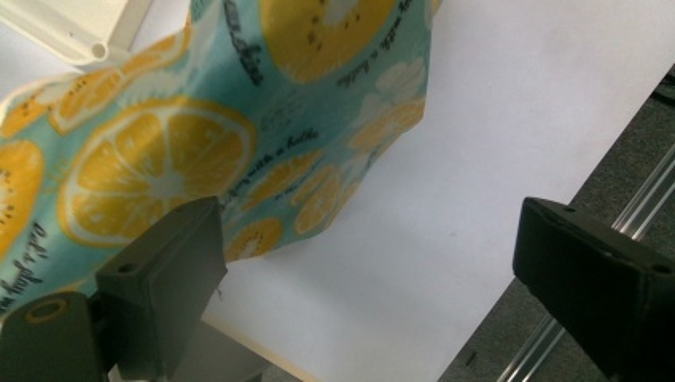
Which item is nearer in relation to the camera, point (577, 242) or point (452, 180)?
point (577, 242)

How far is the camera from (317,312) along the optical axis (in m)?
0.355

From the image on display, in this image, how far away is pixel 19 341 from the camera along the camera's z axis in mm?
52

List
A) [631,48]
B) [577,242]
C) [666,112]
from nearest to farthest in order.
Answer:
[577,242] → [631,48] → [666,112]

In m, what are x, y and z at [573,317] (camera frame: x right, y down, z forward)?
(0.053, 0.028, 0.077)

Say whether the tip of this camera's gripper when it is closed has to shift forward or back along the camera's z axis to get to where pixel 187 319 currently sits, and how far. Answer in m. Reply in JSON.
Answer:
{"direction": "back", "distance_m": 0.037}

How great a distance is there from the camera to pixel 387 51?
11.9 cm

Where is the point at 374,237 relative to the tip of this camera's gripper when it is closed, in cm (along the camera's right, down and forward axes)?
(2.9, 4.0, 23.0)

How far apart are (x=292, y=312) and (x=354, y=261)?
85mm

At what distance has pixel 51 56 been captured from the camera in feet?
1.077

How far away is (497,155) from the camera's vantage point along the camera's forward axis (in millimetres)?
325

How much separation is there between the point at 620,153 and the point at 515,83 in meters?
0.917

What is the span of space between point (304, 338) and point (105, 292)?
1.082 feet

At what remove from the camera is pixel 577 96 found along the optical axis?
31.3 centimetres

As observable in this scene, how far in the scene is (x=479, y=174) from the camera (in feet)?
1.077

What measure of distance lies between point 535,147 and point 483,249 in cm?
10.8

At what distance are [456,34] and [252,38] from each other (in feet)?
0.929

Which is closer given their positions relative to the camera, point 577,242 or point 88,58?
point 577,242

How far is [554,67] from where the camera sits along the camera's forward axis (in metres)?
0.310

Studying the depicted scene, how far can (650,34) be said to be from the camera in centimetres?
30.2

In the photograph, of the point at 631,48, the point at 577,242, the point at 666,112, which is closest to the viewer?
the point at 577,242

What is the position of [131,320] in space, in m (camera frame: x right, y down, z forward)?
(-0.037, 0.023, 0.062)

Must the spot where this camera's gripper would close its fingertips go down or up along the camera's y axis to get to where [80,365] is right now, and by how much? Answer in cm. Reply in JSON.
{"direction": "down", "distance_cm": 1.8}

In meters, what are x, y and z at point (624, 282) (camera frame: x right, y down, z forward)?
(0.053, 0.017, 0.063)

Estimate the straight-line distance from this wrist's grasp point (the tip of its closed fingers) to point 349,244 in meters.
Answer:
0.237

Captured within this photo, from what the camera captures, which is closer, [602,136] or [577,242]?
[577,242]

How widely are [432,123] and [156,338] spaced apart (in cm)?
30.1
